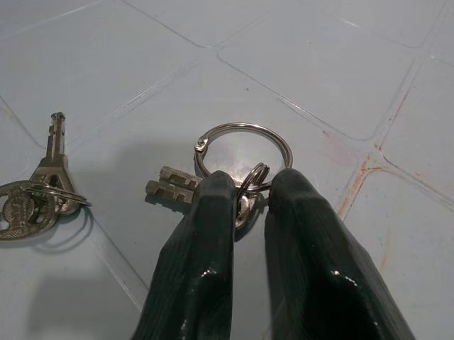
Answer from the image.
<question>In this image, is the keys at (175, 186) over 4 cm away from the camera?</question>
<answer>yes</answer>
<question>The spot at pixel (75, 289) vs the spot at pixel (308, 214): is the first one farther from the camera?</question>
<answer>yes</answer>
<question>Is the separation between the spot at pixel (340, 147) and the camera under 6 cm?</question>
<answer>no</answer>
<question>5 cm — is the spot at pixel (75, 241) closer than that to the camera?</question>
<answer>no</answer>
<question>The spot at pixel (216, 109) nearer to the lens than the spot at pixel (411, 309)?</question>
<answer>no</answer>
